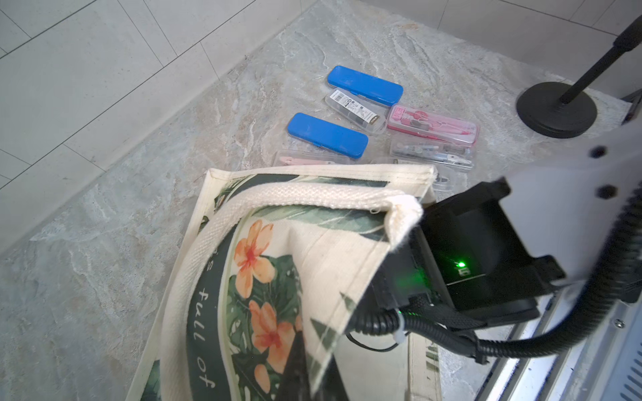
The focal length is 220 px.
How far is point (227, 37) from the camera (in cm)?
52.3
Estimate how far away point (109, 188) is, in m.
0.45
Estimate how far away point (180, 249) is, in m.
0.38
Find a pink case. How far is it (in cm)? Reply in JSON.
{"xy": [409, 120], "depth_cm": 42.7}
